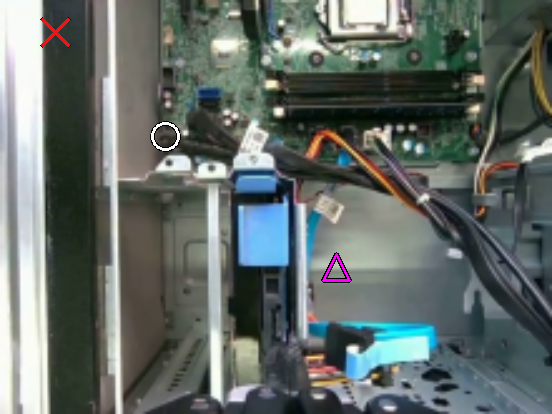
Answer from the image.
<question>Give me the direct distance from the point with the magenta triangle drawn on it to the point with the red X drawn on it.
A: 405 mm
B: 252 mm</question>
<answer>B</answer>
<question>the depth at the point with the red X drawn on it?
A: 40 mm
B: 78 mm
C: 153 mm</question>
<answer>C</answer>
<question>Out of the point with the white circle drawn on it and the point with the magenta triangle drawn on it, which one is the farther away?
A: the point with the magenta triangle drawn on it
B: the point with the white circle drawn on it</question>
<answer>A</answer>
